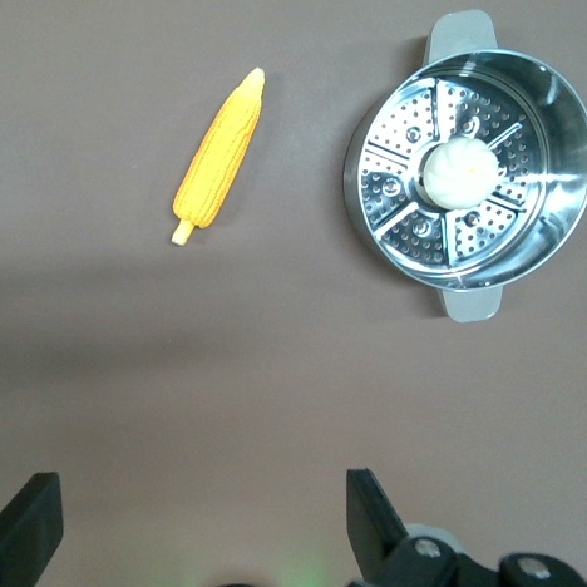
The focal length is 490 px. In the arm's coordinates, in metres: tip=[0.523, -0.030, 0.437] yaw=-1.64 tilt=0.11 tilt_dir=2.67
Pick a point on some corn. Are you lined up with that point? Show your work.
Corn: at (202, 192)
Going straight down, the gripper lands at: (240, 273)
Offset right in the picture: about -0.040 m
Offset up in the picture: about 0.096 m
Picture right, in the arm's axes = (cos(yaw), sin(yaw)) = (cos(-1.64), sin(-1.64)) = (-0.069, -0.998)
Picture up, in the arm's axes = (-sin(yaw), cos(yaw)) = (0.998, -0.069)
Move = offset right * picture right + offset up * picture up = -0.040 * (-0.069, -0.998) + 0.096 * (0.998, -0.069) = (0.099, 0.033) m
Goal = tip + move = (0.523, -0.030) + (0.099, 0.033) = (0.622, 0.003) m
Distance to move = sqrt(0.099^2 + 0.033^2) = 0.104 m
Lined up (within 0.02 m)? 0.104 >= 0.02, so no
